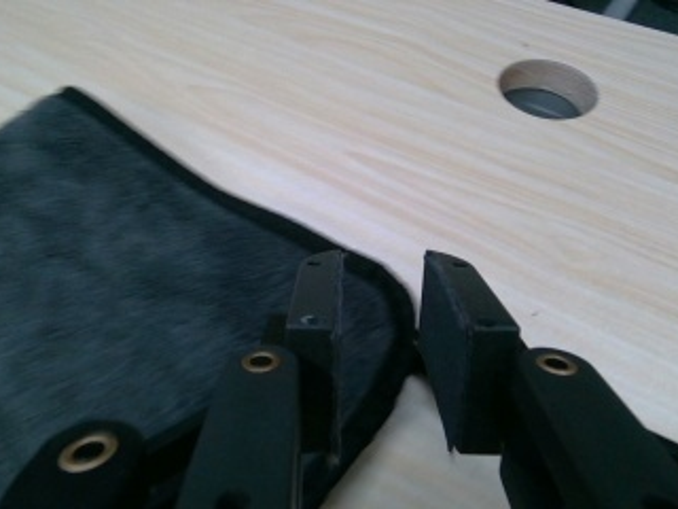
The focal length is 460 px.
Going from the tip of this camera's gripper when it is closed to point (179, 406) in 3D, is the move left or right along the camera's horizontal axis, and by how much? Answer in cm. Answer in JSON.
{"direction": "left", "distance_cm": 5.8}

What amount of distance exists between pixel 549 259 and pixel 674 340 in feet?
0.16

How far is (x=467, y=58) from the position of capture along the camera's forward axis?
255 millimetres

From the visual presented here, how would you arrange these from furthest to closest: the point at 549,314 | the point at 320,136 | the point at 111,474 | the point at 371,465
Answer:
the point at 320,136, the point at 549,314, the point at 371,465, the point at 111,474

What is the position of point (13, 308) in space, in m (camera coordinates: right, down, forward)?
(-0.115, 0.019, 0.161)

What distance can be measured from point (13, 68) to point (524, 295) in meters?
0.29

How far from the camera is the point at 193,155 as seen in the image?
216mm

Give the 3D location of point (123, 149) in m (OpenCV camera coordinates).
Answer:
(-0.092, -0.045, 0.195)

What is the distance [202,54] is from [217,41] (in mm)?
14

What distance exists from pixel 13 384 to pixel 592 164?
0.24 metres

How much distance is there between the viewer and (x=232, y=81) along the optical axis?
24.8 centimetres

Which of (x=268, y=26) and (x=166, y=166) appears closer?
(x=166, y=166)

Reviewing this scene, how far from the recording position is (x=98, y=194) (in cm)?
18.7

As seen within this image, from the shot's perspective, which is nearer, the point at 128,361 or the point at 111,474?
the point at 111,474

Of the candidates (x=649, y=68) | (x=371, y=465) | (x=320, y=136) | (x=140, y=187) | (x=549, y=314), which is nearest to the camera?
(x=371, y=465)

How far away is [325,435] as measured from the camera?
0.257 feet

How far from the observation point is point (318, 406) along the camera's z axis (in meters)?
0.08

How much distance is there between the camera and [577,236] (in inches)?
7.32

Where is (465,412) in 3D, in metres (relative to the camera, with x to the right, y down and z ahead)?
(0.021, 0.026, 0.077)

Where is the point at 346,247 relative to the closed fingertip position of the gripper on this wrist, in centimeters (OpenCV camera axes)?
(-0.5, -0.9, 7.2)

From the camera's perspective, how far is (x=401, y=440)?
0.14 m

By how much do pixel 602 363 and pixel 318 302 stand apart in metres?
0.12

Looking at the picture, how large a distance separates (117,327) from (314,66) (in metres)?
0.17

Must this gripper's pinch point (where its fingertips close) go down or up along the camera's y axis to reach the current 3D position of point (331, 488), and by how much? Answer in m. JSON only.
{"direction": "down", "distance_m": 0.063}

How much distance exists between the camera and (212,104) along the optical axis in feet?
0.78

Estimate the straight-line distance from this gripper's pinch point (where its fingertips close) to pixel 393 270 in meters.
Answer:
0.07

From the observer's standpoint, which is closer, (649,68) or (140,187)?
(140,187)
